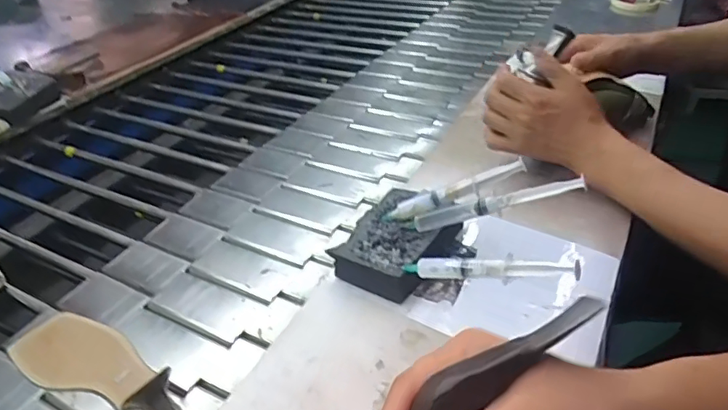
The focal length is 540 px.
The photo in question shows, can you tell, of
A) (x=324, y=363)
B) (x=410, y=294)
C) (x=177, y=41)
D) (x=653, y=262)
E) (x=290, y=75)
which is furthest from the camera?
(x=177, y=41)

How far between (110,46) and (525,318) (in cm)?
113.4

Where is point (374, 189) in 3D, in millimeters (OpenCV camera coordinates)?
(15, -22, 742)

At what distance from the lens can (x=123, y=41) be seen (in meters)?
1.23

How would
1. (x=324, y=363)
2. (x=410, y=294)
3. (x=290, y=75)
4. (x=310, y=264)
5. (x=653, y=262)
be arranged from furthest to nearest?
1. (x=290, y=75)
2. (x=653, y=262)
3. (x=310, y=264)
4. (x=410, y=294)
5. (x=324, y=363)

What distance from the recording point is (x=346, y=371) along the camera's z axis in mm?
440

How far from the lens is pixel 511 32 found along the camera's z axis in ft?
4.04

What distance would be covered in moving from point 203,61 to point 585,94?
91.3 centimetres

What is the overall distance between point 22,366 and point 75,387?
0.07 m

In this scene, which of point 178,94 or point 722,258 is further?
point 178,94

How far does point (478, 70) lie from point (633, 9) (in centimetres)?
40.1

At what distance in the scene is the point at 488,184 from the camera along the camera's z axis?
50.8 cm

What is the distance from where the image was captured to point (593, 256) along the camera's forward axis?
533mm

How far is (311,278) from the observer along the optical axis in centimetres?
60.9

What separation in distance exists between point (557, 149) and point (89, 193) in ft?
2.19

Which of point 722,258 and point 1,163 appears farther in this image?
point 1,163

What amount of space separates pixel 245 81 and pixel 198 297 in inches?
24.48

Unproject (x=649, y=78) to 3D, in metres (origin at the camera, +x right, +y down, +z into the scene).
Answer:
(0.396, -0.175, 0.744)

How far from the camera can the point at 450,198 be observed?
1.695 feet

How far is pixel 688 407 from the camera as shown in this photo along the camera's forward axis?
0.26 meters

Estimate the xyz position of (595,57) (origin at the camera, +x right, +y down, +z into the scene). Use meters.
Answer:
(0.292, -0.187, 0.676)

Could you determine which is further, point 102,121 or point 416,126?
point 102,121

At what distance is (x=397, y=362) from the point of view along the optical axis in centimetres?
44.1
